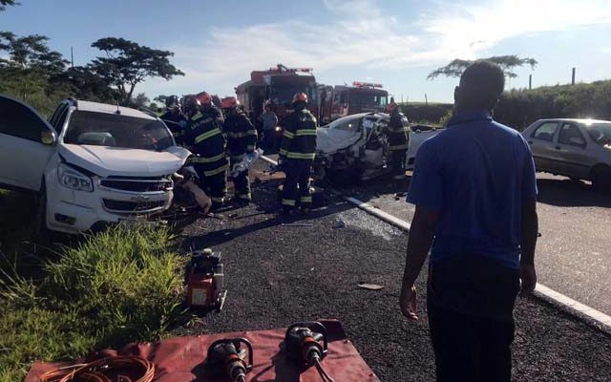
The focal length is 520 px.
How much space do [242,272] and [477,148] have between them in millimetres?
3895

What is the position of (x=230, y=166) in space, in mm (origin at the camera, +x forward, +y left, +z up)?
(10742, 1548, 503)

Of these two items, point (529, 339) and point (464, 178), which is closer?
point (464, 178)

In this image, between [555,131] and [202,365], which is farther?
[555,131]

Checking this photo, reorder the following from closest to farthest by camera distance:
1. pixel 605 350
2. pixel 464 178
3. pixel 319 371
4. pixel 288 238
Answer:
pixel 464 178
pixel 319 371
pixel 605 350
pixel 288 238

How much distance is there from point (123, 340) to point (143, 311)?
1.40 feet

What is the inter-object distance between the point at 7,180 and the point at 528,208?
22.6ft

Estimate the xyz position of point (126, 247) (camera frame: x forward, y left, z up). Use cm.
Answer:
(547, 188, -60)

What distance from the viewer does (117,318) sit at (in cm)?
425

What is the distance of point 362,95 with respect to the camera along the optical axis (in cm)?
2295

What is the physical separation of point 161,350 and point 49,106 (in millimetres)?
28308

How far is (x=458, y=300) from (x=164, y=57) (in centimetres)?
4928

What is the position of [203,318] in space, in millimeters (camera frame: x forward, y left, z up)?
(4477, 875, -1097)

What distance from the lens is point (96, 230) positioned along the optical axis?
20.0 feet

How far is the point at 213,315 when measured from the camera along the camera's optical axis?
4555 mm

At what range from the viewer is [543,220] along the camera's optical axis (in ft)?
27.1

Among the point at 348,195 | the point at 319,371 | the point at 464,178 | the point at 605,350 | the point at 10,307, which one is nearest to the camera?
the point at 464,178

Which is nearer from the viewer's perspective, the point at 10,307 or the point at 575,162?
the point at 10,307

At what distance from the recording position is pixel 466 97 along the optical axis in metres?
2.42

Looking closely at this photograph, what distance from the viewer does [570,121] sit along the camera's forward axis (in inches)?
448

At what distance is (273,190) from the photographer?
446 inches

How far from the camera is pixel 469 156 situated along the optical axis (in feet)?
7.52

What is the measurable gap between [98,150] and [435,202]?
18.2ft
